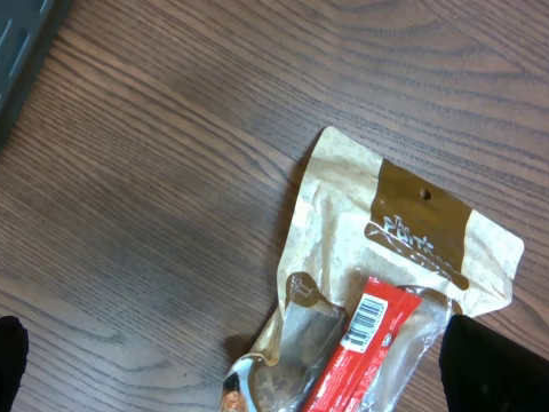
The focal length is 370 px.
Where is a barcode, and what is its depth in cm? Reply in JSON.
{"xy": [372, 308], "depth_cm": 20.3}
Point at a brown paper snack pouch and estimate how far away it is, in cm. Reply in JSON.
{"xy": [381, 227], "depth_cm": 21.2}
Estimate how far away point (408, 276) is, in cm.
21.2
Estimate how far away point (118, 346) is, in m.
0.26
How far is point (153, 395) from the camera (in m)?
0.26
